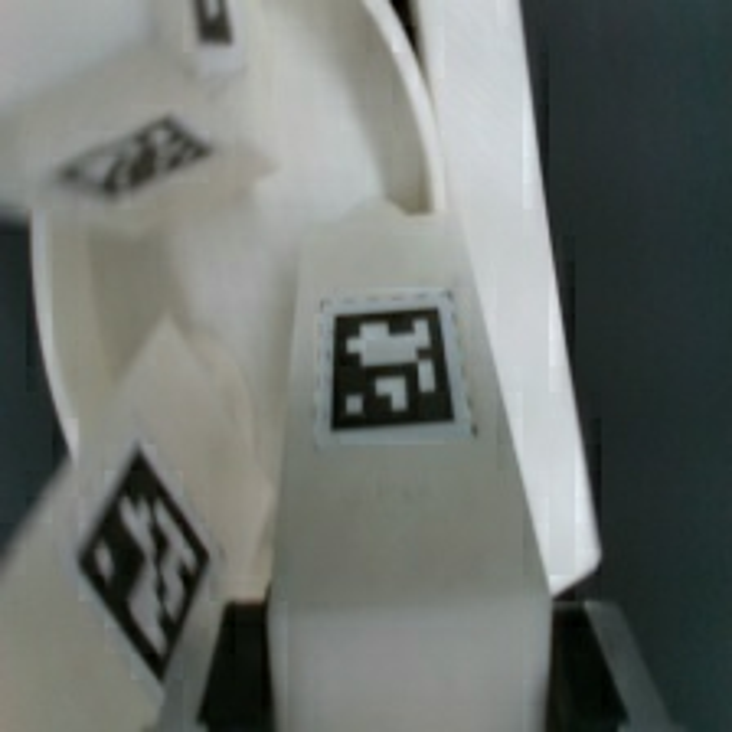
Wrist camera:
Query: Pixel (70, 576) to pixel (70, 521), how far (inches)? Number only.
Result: 0.2
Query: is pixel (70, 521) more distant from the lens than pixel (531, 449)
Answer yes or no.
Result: no
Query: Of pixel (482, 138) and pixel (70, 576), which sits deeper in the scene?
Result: pixel (482, 138)
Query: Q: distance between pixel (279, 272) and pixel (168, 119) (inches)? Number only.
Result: 2.6
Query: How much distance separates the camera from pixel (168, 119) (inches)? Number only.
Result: 3.1
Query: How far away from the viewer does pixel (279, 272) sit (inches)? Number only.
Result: 5.7
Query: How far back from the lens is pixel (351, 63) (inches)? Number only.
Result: 5.1
